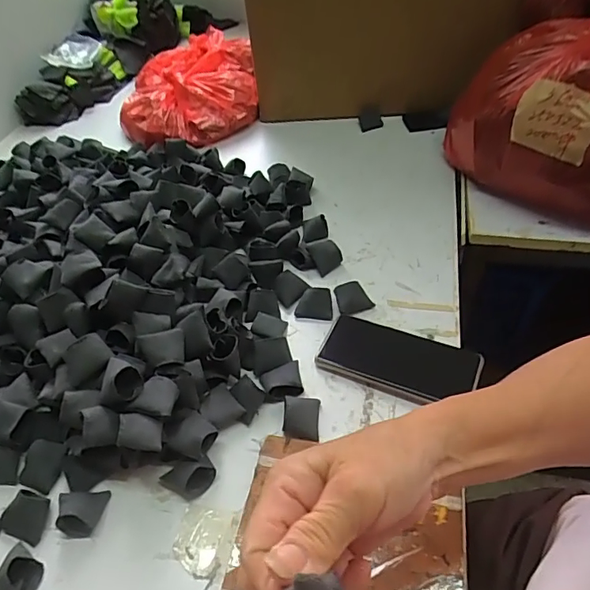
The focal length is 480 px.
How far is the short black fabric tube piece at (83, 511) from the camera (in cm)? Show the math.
Endpoints: (58, 498), (110, 497)
Physical size: about 4.5 cm
Size in pixels = sqrt((110 - 58)^2 + (498 - 497)^2) = 52 px
Distance from the camera = focal length * physical size / size in pixels = 480 * 4.5 / 52 = 41.5 cm
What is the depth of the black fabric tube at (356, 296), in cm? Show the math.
Endpoints: (340, 313), (373, 303)
Physical size: about 4.2 cm
Size in pixels = sqrt((373 - 340)^2 + (313 - 303)^2) = 34 px
Distance from the camera = focal length * physical size / size in pixels = 480 * 4.2 / 34 = 59.3 cm
